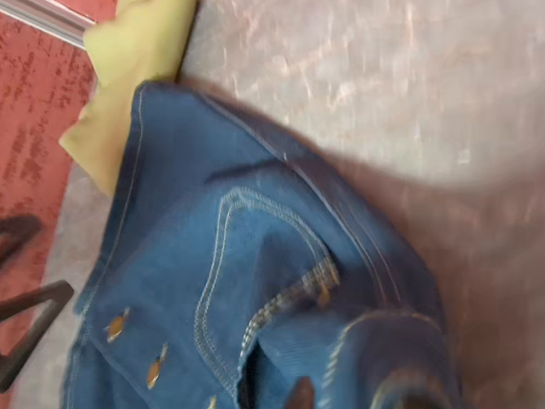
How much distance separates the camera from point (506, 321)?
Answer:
Somewhere near 15.4 centimeters.
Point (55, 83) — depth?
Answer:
Approximately 66.9 centimeters.
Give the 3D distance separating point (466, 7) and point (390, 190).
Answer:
Estimated: 10.6 centimeters.
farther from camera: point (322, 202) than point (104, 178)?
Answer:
nope
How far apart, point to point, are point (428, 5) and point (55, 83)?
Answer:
roughly 62.9 centimeters
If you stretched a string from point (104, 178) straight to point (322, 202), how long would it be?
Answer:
It's about 29.9 centimeters.
